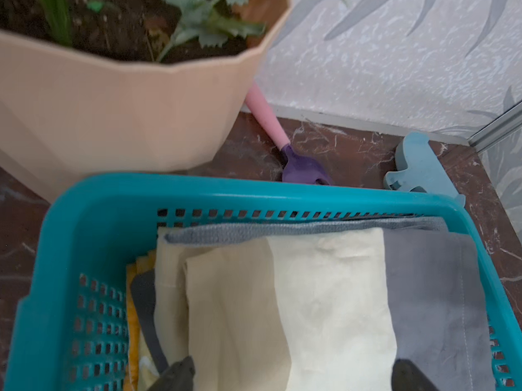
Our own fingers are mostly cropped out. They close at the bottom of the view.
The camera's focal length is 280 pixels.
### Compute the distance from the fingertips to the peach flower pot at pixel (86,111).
approx. 12.3 centimeters

